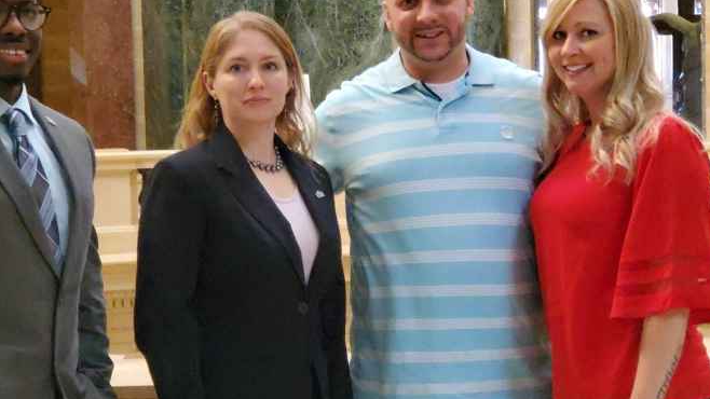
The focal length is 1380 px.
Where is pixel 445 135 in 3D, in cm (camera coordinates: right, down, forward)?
(21, -15, 314)

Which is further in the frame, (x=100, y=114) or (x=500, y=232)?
(x=100, y=114)

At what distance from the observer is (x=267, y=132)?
2.89m

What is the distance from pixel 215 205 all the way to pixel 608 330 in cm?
83

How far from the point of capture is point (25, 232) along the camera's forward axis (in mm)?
2459

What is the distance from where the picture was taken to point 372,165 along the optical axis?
314 cm

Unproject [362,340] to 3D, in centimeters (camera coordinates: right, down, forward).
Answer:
(2, 32, 313)

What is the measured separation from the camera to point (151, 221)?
272 centimetres

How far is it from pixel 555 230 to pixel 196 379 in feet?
2.63

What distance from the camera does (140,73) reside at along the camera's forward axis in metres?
16.8

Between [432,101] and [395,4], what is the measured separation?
0.82 feet

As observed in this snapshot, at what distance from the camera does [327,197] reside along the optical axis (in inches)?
115

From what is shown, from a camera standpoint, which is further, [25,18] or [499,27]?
[499,27]

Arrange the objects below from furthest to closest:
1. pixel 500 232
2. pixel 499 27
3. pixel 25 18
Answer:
pixel 499 27, pixel 500 232, pixel 25 18

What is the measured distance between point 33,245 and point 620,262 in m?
1.12

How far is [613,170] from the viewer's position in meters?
2.75

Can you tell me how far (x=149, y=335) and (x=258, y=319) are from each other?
0.72 ft

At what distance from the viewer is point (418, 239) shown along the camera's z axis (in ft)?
10.1

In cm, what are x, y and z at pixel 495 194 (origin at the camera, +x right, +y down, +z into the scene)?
(32, -1, 308)

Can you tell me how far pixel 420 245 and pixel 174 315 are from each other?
2.12 feet

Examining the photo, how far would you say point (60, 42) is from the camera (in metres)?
19.6

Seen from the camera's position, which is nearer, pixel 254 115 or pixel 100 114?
pixel 254 115

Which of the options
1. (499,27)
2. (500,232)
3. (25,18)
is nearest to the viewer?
(25,18)
